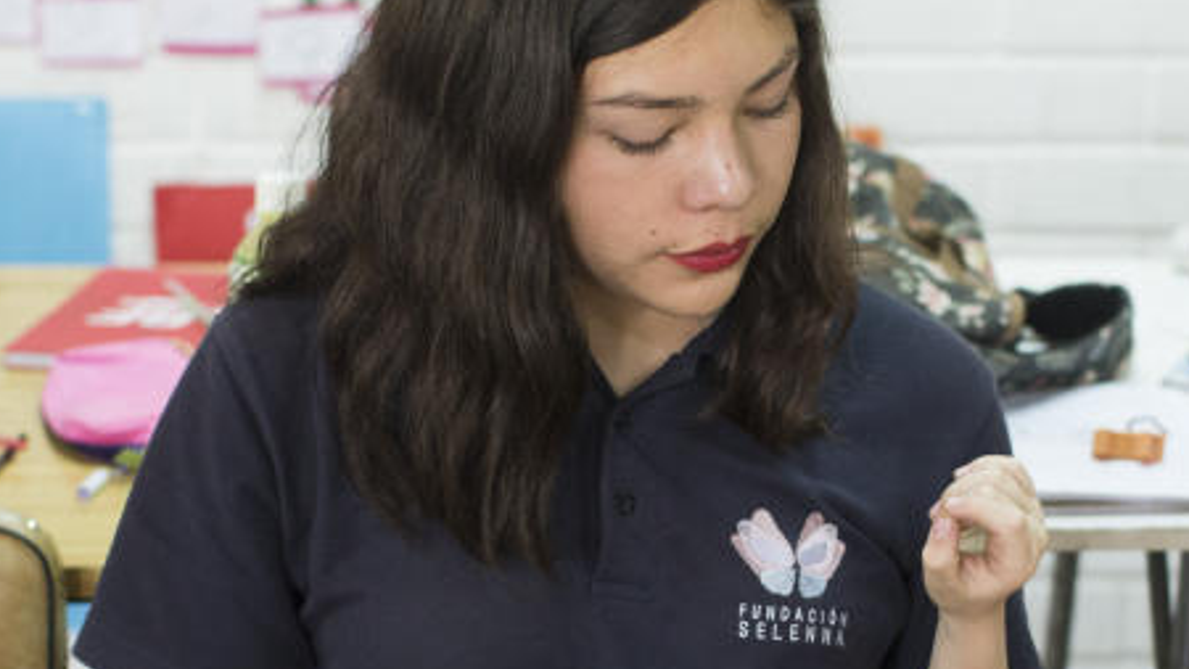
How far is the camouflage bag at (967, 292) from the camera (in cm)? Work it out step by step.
Edges: (847, 196), (1126, 365)
Physical size ≈ 31.1 cm
Size in pixels = √((1126 − 847)² + (365 − 196)²) = 326 px
Focal length ≈ 2230 px
Distance = focal length × physical size ÷ size in pixels = 2230 × 31.1 ÷ 326 = 212.7 cm
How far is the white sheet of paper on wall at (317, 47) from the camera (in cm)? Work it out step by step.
Edges: (259, 24), (363, 24)
Physical size ≈ 13.4 cm
Size in pixels = 363 − 259 = 104 px
Distance = focal length × physical size ÷ size in pixels = 2230 × 13.4 ÷ 104 = 287.3 cm
